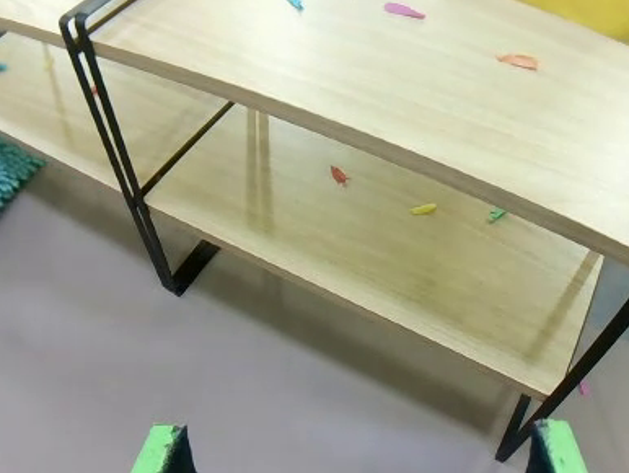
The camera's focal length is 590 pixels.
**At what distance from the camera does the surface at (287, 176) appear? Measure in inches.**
21.5 inches

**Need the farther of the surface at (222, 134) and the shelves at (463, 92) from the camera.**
the surface at (222, 134)

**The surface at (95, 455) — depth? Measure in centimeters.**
54.4 centimeters

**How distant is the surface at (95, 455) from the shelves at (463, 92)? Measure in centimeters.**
48.6 centimeters

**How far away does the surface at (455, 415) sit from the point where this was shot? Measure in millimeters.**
570 millimeters

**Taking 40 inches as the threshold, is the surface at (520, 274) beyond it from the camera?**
no

